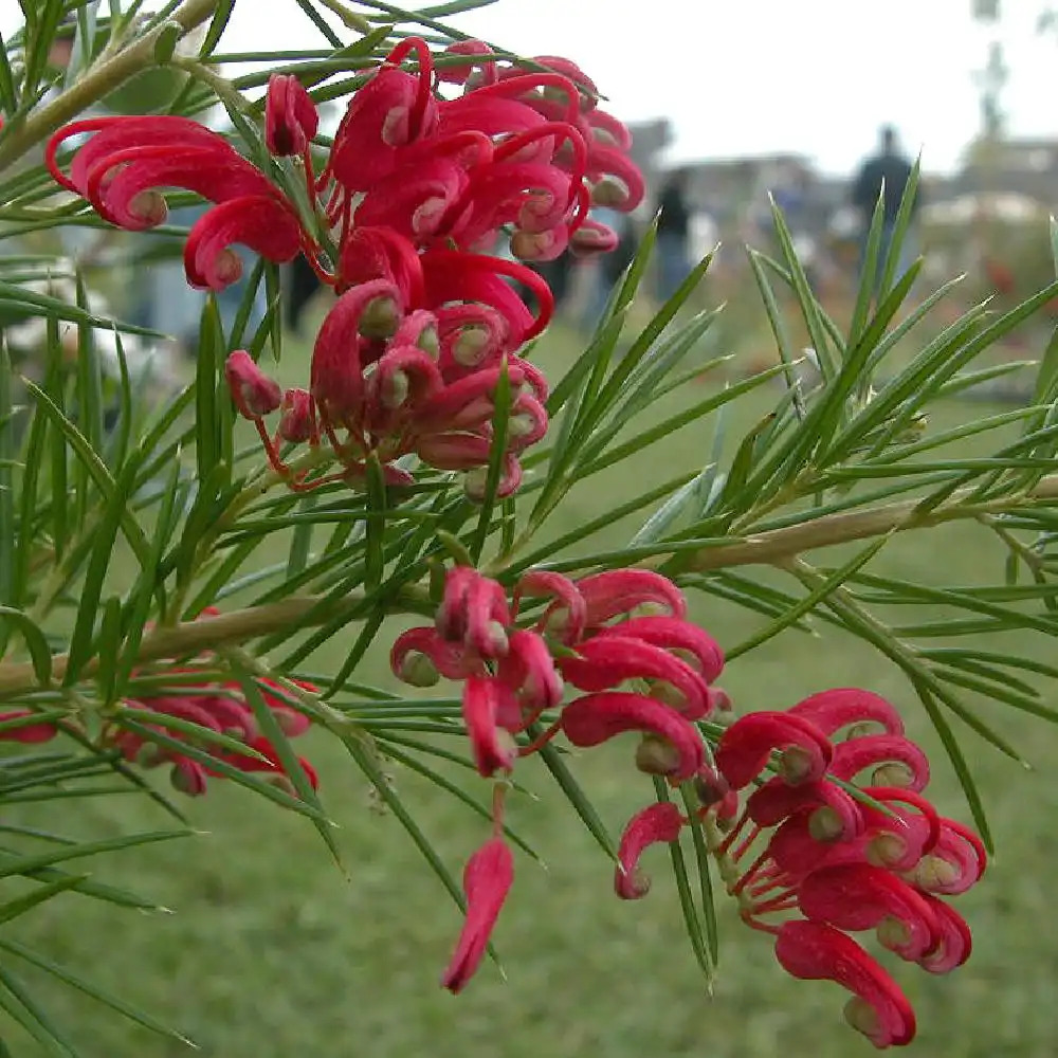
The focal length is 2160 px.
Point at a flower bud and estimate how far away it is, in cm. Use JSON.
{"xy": [251, 386], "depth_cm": 23.7}
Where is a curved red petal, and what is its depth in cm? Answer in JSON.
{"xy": [851, 974], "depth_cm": 24.7}
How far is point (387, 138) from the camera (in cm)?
23.7
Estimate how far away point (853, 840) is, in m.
0.242
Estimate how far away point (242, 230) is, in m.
0.242
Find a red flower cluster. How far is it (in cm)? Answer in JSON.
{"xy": [389, 240], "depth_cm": 23.5}
